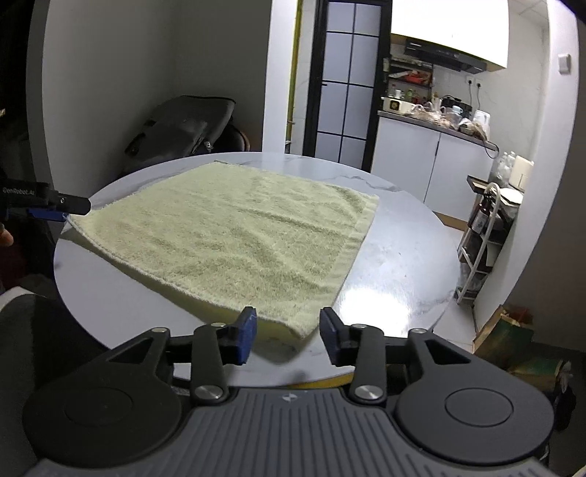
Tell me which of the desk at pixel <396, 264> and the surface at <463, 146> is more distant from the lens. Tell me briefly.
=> The surface at <463, 146> is more distant.
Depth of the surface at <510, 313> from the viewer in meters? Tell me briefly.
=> I'd say 0.880 m.
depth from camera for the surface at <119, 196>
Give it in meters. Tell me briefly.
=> 0.370 m from the camera.
